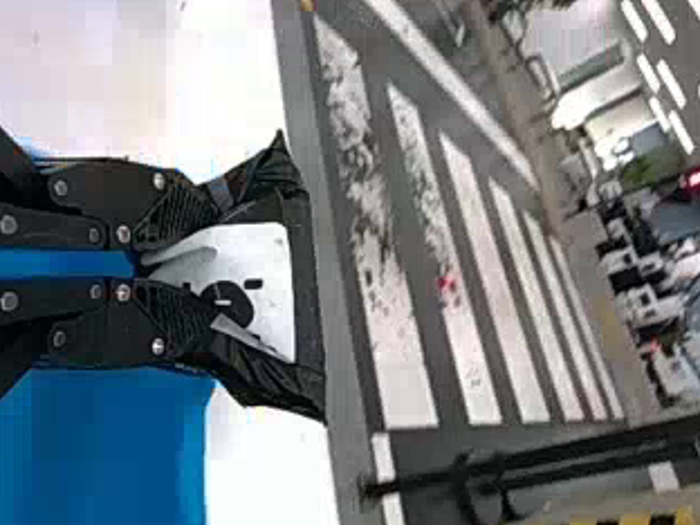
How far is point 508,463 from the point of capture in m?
1.289

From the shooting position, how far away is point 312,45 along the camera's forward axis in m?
2.588

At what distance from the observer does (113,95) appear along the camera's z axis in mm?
397

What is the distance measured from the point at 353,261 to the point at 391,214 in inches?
22.40

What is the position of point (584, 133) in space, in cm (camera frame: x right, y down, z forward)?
(321.4, -177.3, 651.1)

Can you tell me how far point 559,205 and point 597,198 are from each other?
68.4cm

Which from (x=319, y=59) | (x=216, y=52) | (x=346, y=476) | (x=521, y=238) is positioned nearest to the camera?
(x=216, y=52)

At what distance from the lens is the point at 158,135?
0.417 meters

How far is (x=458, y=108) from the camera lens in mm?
4589

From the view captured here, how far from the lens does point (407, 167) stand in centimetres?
297.9

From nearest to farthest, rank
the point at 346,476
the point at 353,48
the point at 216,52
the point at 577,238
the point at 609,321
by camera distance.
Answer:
the point at 216,52, the point at 346,476, the point at 353,48, the point at 609,321, the point at 577,238

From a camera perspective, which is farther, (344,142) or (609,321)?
(609,321)

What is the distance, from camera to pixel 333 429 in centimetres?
157.0

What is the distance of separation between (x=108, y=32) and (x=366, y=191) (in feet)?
6.676

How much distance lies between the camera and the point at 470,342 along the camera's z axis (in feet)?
8.805

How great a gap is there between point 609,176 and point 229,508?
23.308 feet

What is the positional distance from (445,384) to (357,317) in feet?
2.137

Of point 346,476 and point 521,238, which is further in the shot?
point 521,238

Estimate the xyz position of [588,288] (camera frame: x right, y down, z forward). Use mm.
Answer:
(2936, 315, 5849)

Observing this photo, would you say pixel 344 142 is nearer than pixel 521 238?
Yes

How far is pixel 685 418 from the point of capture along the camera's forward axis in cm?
106.4

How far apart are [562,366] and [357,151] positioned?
8.573 feet

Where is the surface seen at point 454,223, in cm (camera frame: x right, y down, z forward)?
(70.0, -26.4, 324.0)
